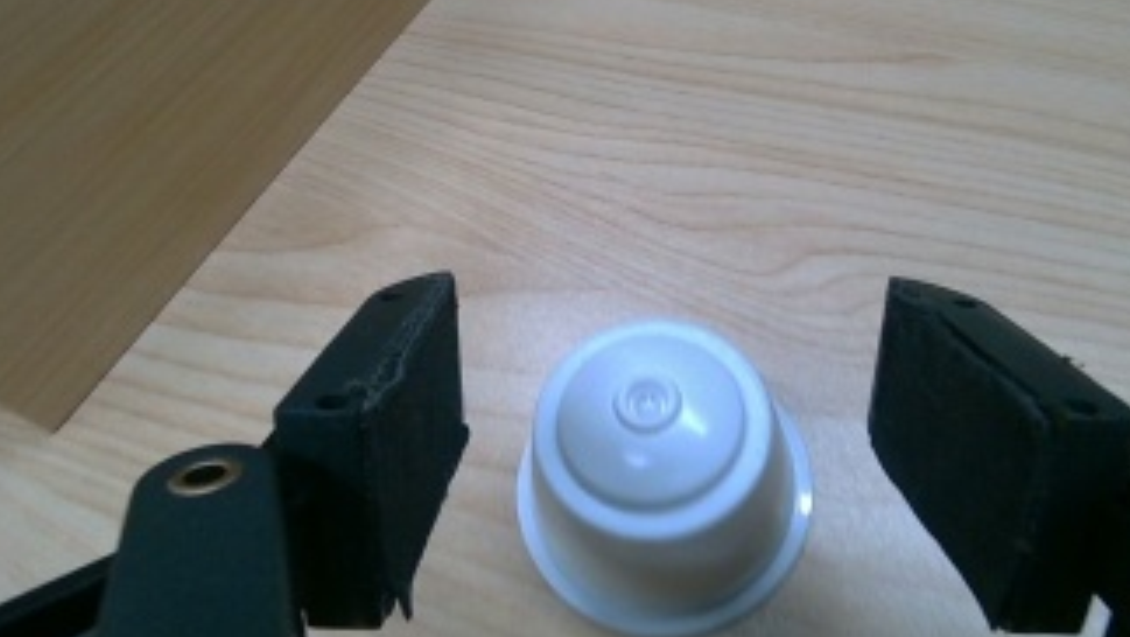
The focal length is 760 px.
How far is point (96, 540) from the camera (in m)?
0.148
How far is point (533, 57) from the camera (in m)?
0.210
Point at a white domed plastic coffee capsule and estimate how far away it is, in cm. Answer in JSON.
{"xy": [662, 481], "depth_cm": 10.9}
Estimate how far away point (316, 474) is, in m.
0.069
